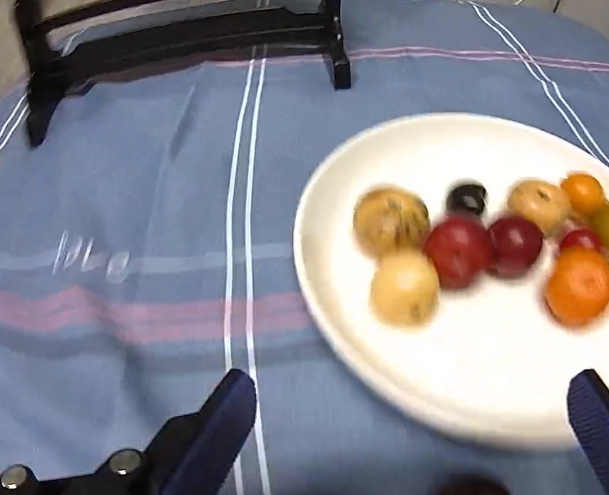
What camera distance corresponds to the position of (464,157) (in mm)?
312

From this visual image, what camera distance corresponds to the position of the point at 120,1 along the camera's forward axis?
0.381 meters

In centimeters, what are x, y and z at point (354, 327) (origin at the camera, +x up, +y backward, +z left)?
(-4.1, -22.4, -2.5)

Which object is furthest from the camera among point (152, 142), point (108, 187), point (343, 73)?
point (343, 73)

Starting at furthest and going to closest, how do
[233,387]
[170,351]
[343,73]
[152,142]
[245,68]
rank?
[245,68] → [343,73] → [152,142] → [170,351] → [233,387]

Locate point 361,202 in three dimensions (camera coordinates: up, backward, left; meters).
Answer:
(0.027, -0.259, -0.033)

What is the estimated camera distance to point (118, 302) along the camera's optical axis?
0.263 meters

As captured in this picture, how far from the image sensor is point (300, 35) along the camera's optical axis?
17.14 inches

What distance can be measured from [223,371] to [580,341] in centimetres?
20.7

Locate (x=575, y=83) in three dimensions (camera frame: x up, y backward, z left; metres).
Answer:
(0.190, -0.397, -0.294)

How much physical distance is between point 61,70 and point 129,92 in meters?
0.100

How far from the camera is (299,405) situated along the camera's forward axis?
21.7cm

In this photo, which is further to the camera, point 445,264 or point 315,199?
point 315,199

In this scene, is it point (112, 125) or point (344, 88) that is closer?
point (112, 125)

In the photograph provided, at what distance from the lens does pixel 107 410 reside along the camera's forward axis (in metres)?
0.206

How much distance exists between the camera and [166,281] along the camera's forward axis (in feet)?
0.893

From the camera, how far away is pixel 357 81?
42.5cm

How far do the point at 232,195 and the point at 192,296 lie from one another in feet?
0.274

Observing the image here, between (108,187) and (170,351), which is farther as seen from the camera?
(108,187)

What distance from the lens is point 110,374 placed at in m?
0.219

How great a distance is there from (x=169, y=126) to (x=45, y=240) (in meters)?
0.148

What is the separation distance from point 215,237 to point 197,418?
0.672ft

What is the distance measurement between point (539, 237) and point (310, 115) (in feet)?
0.776
